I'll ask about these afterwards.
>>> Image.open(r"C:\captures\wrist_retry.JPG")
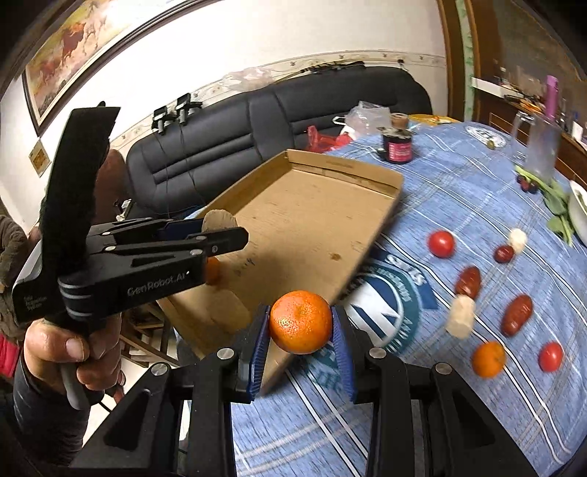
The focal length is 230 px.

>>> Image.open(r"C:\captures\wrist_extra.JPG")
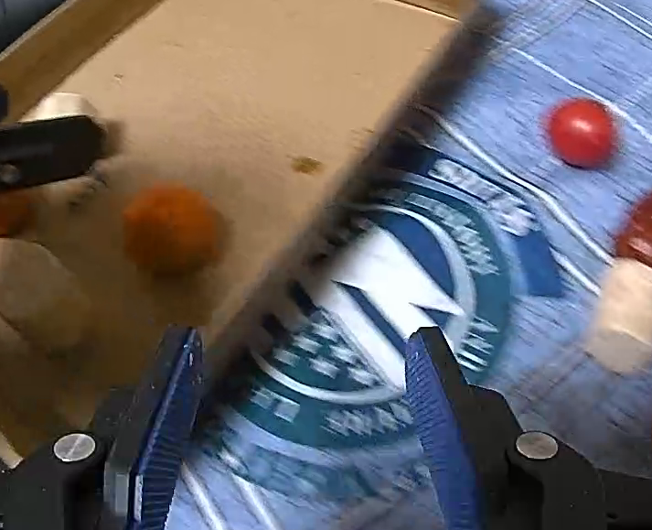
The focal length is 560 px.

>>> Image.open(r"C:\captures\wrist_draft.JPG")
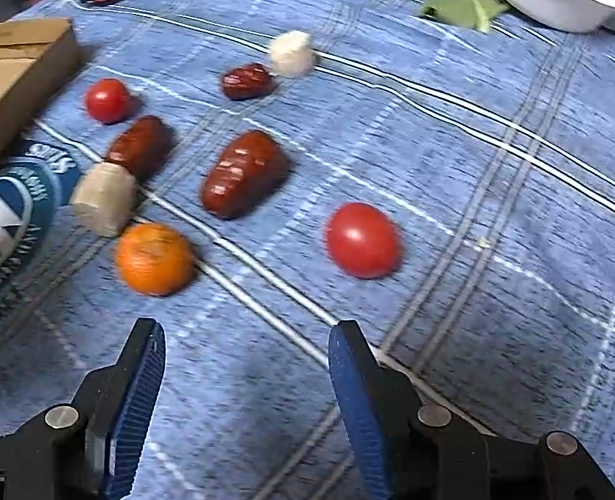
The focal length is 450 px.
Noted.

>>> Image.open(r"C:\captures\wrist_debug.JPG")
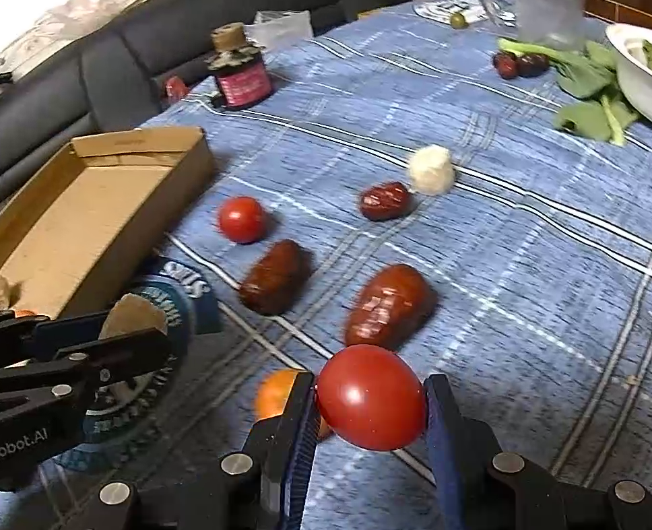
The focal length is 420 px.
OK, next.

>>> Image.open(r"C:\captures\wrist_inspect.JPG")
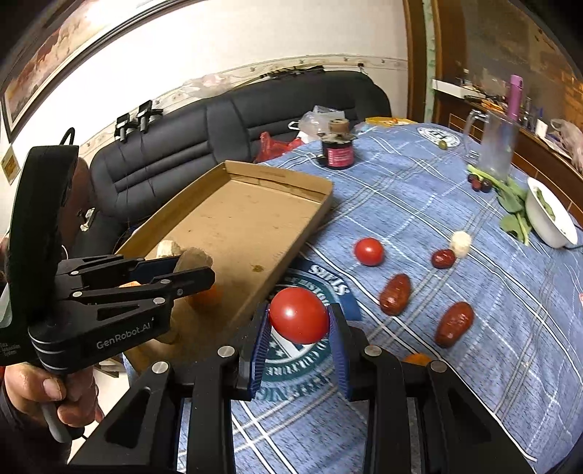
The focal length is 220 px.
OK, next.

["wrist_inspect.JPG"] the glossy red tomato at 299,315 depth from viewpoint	10.4 cm.
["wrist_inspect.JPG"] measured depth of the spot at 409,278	19.9 cm.
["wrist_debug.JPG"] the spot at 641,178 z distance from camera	21.5 cm.
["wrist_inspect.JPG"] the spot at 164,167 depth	95.1 cm.
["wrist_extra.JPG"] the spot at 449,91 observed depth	26.0 cm.
